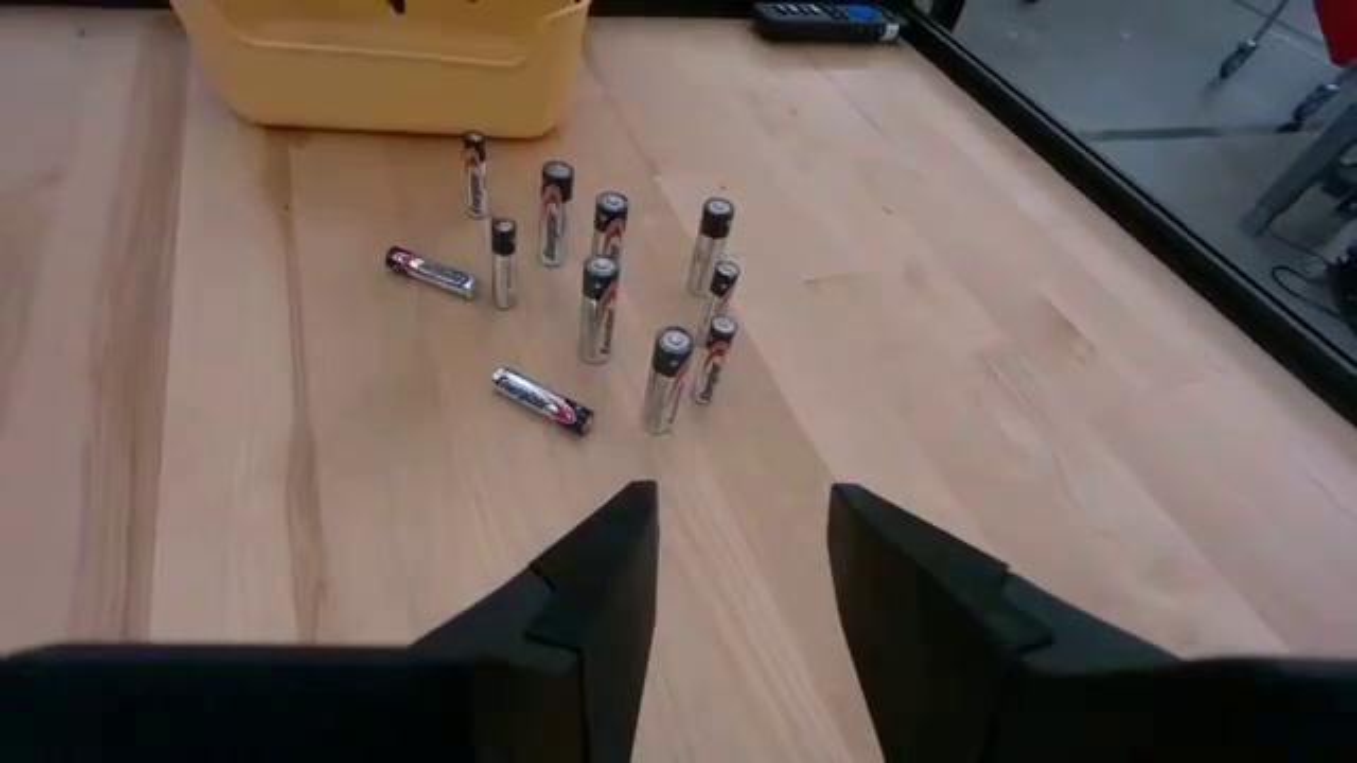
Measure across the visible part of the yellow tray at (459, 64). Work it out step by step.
True span: about 17.7 cm
Edge pixels: (204, 68), (575, 68)
Span in the image = 575 - 204 = 371 px
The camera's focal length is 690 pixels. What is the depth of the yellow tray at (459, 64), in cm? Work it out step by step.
Depth = focal length * true span / span in the image = 690 * 17.7 / 371 = 32.9 cm
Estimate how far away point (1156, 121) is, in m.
2.697
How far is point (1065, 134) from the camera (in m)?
0.483
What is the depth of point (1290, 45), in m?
3.503
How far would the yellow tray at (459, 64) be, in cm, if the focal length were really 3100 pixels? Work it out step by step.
Depth = focal length * true span / span in the image = 3100 * 17.7 / 371 = 147.9 cm
